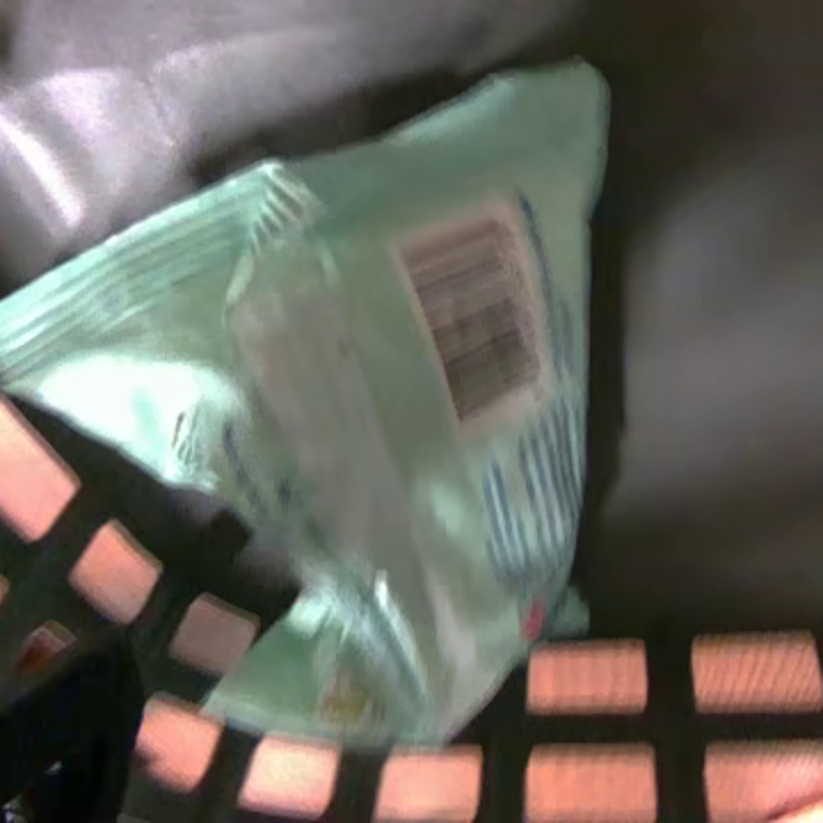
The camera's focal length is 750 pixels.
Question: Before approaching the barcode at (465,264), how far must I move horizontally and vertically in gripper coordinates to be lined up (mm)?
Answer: Shift 2 mm left and 49 mm up.

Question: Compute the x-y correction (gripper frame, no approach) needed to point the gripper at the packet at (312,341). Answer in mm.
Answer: Go 18 mm left and 43 mm up.

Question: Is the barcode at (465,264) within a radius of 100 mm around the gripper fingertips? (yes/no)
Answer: Yes

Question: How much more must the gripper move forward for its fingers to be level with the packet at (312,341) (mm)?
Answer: Around 5 mm forward.

